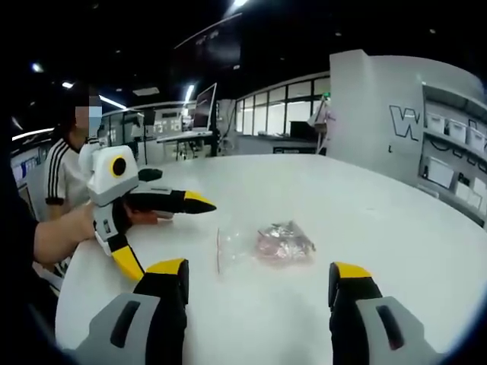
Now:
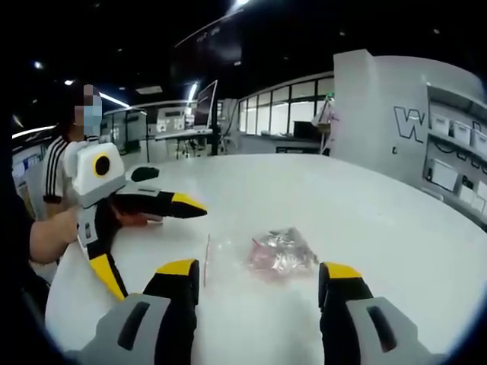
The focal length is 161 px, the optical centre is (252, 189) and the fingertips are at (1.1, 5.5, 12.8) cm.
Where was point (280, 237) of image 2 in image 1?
[282, 229]
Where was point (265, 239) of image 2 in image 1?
[269, 231]
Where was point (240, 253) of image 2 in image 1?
[247, 243]
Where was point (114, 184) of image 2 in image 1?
[129, 184]
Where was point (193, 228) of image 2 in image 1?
[202, 223]
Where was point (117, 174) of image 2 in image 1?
[132, 174]
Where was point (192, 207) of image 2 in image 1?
[203, 204]
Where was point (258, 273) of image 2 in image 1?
[263, 260]
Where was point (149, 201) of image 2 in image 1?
[162, 199]
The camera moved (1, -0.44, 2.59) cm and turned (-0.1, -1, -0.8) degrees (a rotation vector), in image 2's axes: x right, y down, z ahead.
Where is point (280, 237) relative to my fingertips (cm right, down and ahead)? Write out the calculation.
Same point in image 1: (282, 229)
Lens distortion: small
Corrected for the turn = (282, 229) rotated by (0.1, 1, 0.8) degrees = (284, 229)
Parallax in y = 229 - 237 = -8 px, too small to triangulate
Depth by eye: about 19.2 cm
Right of the camera: about 3.6 cm
Down from the camera: about 6.0 cm
Offset = (right, down, depth) - fingertips = (3.6, 6.0, 19.2) - (1.1, 5.5, 12.8) = (2.5, 0.5, 6.4) cm
Would closing now pinch that exact spot? no
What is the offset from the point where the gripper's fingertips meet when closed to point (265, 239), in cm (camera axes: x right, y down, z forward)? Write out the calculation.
Same point in image 1: (269, 231)
Lens distortion: small
Corrected for the turn = (269, 231) rotated by (0.1, 1, 0.8) degrees = (271, 231)
Parallax in y = 231 - 239 = -8 px, too small to triangulate
Depth by eye: about 19.7 cm
Right of the camera: about 1.8 cm
Down from the camera: about 6.4 cm
Offset = (right, down, depth) - fingertips = (1.8, 6.4, 19.7) - (1.1, 5.5, 12.8) = (0.7, 0.9, 6.9) cm
Would closing now pinch that exact spot? no
